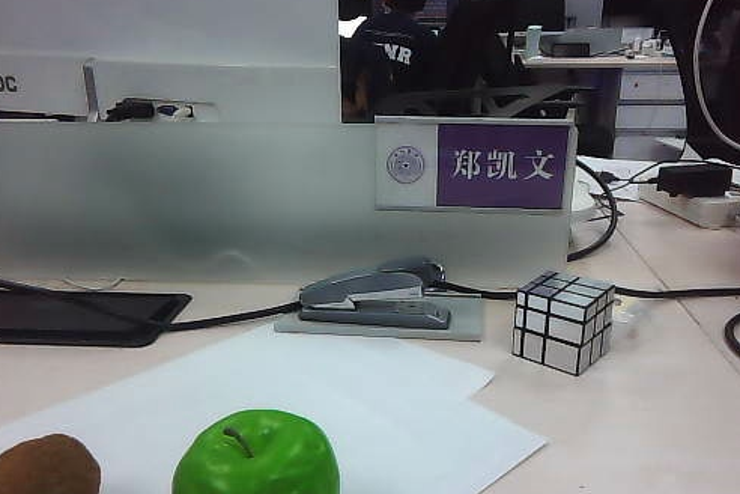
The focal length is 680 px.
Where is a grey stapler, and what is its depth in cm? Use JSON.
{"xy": [375, 300], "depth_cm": 60.5}
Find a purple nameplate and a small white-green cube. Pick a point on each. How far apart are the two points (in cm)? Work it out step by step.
Purple nameplate: at (479, 166), depth ≈ 64.3 cm
Small white-green cube: at (563, 323), depth ≈ 51.7 cm
Difference in the image plane ≈ 14.4 cm
Depth difference = 64.3 - 51.7 = 12.6 cm
Total distance = sqrt(difference in the image plane^2 + depth difference^2) = sqrt(14.4^2 + 12.6^2) = 19.1 cm
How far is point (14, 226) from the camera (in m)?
0.719
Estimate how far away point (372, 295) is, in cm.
60.4
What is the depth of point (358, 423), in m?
0.463
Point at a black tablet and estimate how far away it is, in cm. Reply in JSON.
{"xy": [36, 317], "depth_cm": 62.1}
